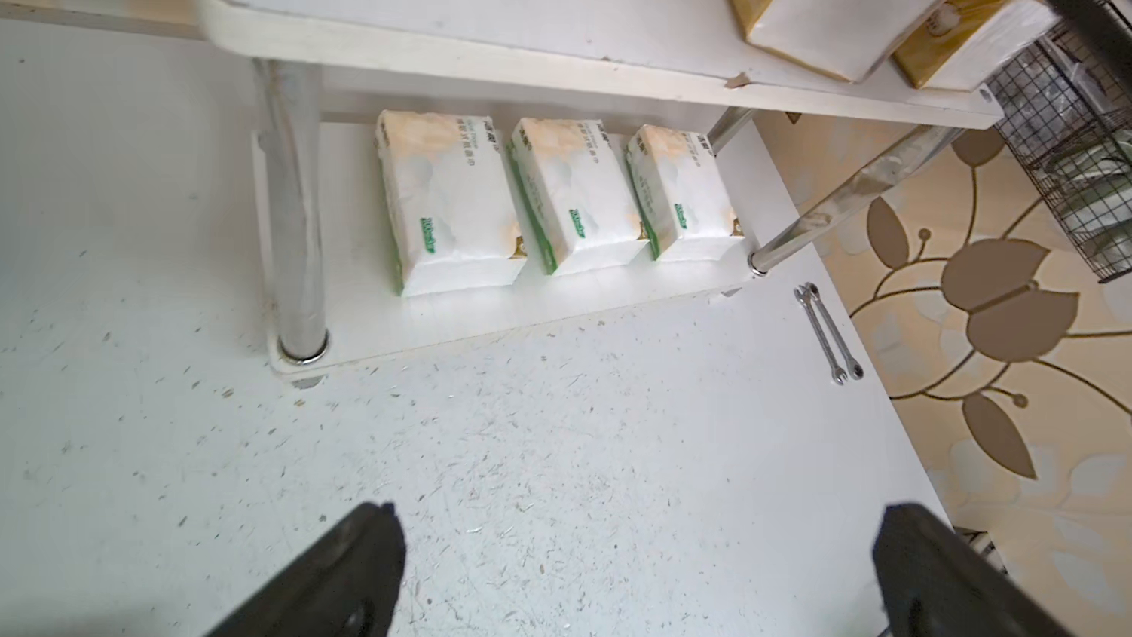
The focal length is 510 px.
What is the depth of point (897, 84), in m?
0.322
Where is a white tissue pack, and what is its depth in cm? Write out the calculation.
Position in the image: (445, 176)
Edge pixels: (436, 114), (466, 288)
Size in pixels = √((466 - 436)² + (288 - 114)²) = 177 px
Physical size ≈ 13.5 cm
Depth = focal length × physical size / size in pixels = 510 × 13.5 / 177 = 38.9 cm
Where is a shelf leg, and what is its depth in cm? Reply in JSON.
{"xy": [917, 148], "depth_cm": 44.5}
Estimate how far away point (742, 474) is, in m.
0.542
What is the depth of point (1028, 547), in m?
0.654
